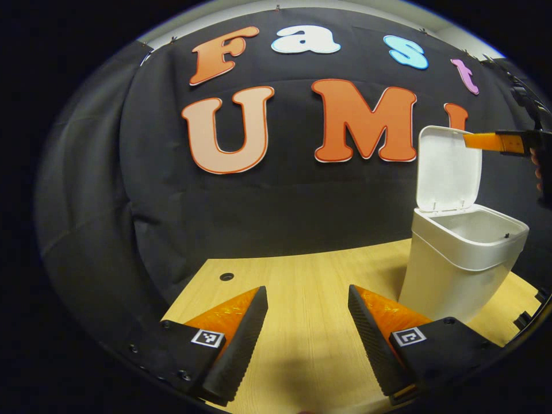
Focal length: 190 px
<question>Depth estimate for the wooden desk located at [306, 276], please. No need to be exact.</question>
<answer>55 cm.</answer>
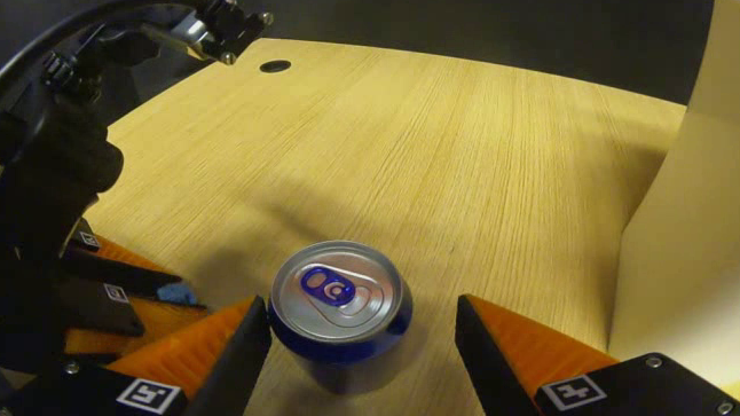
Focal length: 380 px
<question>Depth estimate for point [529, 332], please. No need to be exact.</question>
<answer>12 cm.</answer>
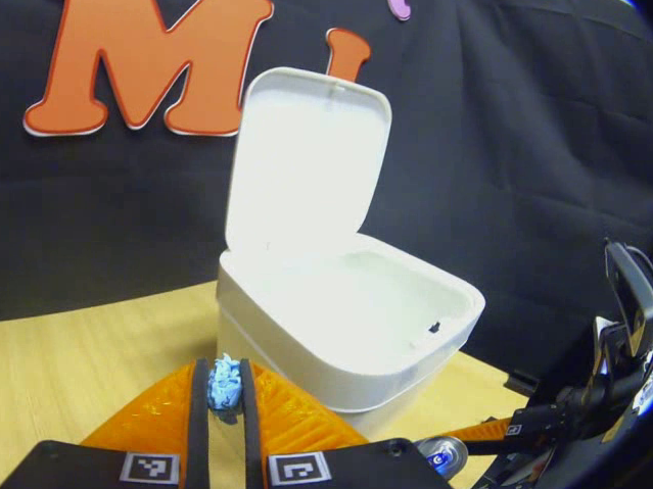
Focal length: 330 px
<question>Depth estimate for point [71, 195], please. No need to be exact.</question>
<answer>35 cm.</answer>
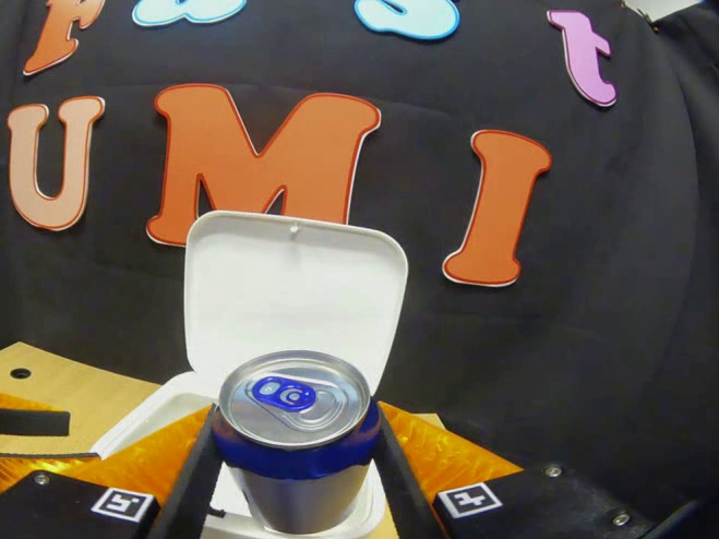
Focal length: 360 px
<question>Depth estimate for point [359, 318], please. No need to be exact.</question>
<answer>29 cm.</answer>
